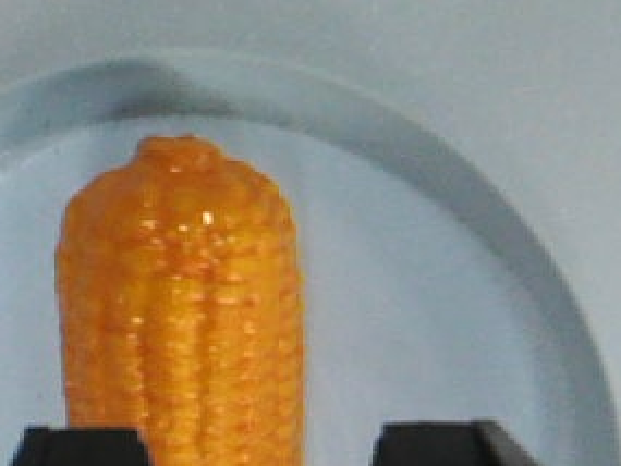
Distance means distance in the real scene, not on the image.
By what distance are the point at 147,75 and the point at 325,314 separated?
0.067 m

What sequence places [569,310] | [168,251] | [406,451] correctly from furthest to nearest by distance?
[569,310] > [168,251] > [406,451]

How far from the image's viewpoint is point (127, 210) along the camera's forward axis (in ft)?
0.652

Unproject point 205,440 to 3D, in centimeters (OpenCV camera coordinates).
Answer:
(-2.0, 3.9, 20.0)

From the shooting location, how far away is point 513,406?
0.241 meters

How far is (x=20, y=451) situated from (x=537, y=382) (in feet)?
0.513

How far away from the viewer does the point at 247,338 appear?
201mm

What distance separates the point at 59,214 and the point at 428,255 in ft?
0.276

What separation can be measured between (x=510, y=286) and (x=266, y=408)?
2.55 inches

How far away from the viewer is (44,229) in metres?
0.244

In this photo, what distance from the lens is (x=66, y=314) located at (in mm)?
209

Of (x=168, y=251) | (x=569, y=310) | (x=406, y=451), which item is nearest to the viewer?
(x=406, y=451)

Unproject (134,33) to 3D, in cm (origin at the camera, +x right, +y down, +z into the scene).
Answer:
(-4.0, -4.5, 24.1)

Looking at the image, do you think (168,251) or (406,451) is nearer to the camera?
(406,451)

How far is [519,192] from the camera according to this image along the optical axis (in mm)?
238

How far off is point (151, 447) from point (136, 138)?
74 mm

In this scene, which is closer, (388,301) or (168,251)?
(168,251)

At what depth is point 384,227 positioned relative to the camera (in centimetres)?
23.9

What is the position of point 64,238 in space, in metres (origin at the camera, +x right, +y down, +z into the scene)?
(-0.049, 0.001, 0.210)

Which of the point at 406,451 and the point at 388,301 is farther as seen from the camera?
the point at 388,301

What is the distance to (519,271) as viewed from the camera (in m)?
0.237

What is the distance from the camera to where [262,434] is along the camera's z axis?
20.7 centimetres

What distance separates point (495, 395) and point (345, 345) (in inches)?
1.36
